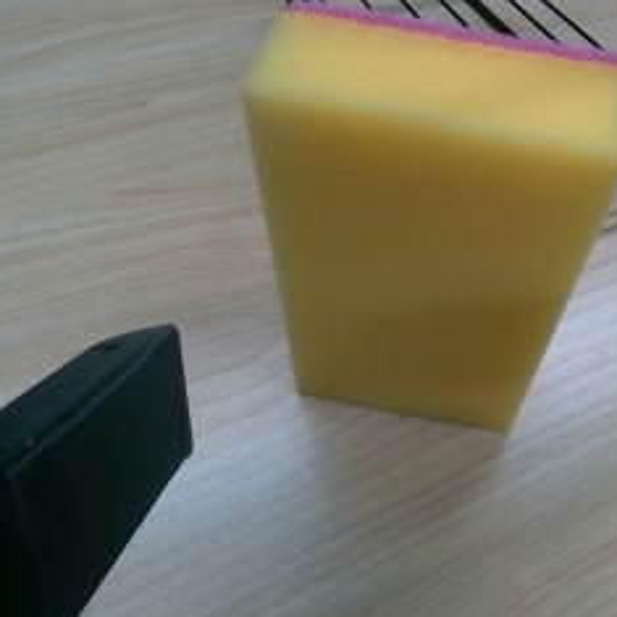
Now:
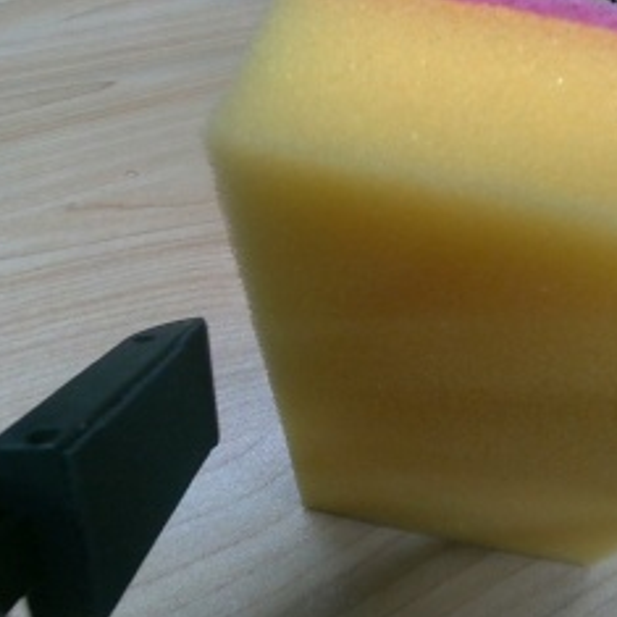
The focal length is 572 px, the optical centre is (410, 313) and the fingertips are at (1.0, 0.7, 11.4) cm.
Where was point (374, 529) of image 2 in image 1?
[348, 408]
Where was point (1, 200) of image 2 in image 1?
[68, 188]
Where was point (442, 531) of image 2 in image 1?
[396, 406]
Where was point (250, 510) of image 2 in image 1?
[259, 398]
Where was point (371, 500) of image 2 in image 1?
[343, 376]
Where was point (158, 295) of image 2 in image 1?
[189, 253]
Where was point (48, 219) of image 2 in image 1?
[103, 200]
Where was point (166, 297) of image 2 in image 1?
[194, 254]
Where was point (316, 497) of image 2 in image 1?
[305, 383]
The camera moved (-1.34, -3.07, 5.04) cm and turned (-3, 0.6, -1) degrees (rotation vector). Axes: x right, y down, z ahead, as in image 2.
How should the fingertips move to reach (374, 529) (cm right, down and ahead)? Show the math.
In image 1: (348, 408)
Lens distortion: small
Without the rotation = (348, 408) rotated by (3, -0.6, 1) degrees = (341, 376)
Disparity in y = 376 − 529 = -153 px
Pixels from centre = 376 − 313 = 63 px
Depth = (focal length × move down − pixels from centre × move ahead) / disparity = (572 × (-3.07) − 63 × 5.04) / (-153) = (-1756.04 − 317.52) / (-153) = -2073.56 / (-153) = 13.6 cm
Right of the camera = (x − centre x) × depth / focal length = (374 − 410) × 13.6 / 572 = -0.9 cm
Down from the camera = (y − centre y) × depth / focal length = (529 − 313) × 13.6 / 572 = 5.1 cm
Offset = (right, down, depth) − fingertips = (-0.9, 5.1, 13.6) − (1.0, 0.7, 11.4) = (-1.9, 4.4, 2.2) cm
Between the fingers? no
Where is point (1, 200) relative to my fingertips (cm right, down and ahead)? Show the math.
In image 1: (68, 188)
Lens distortion: small
Without the rotation = (68, 188) rotated by (3, -0.6, 1) degrees = (58, 149)
Disparity in x = 58 − 1 = 57 px
Pixels from centre = 58 − 410 = -352 px
Depth = (focal length × move right − pixels from centre × move ahead) / disparity = (572 × (-1.34) − (-352) × 5.04) / 57 = (-766.48 − (-1774.08)) / 57 = 1007.6 / 57 = 17.7 cm
Right of the camera ≈ -12.8 cm
Down from the camera ≈ -3.5 cm
Offset = (right, down, depth) − fingertips = (-12.8, -3.5, 17.7) − (1.0, 0.7, 11.4) = (-13.8, -4.2, 6.3) cm
Between the fingers? no
